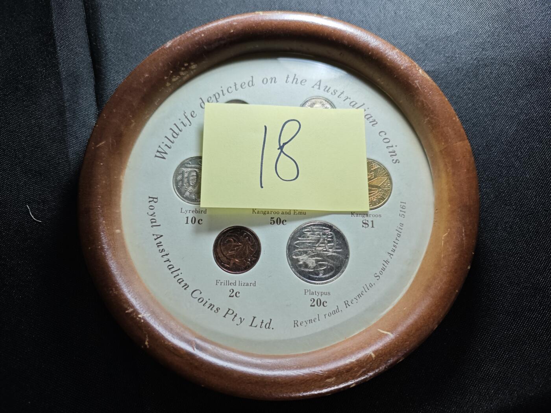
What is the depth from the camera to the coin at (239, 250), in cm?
17.2
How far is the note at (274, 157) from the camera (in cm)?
17.6
